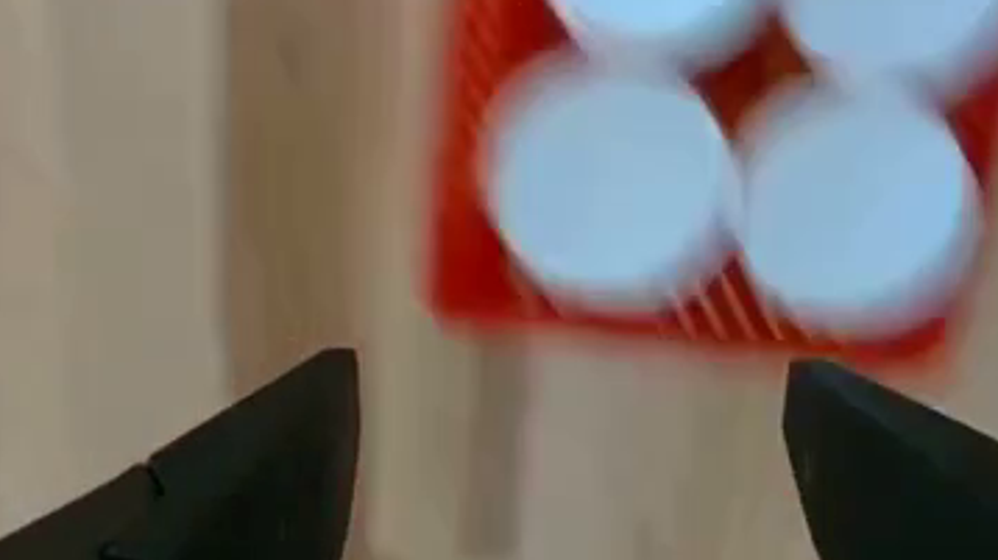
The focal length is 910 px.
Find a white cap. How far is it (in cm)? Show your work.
Location: (862, 221)
Edge pixels: (856, 336), (866, 96)
Size in pixels = √((866 − 856)² + (336 − 96)²) = 240 px
True size ≈ 4.6 cm
Depth = focal length × true size ÷ size in pixels = 910 × 4.6 ÷ 240 = 17.4 cm
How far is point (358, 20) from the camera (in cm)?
22.5
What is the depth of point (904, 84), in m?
0.162
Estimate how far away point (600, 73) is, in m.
0.161
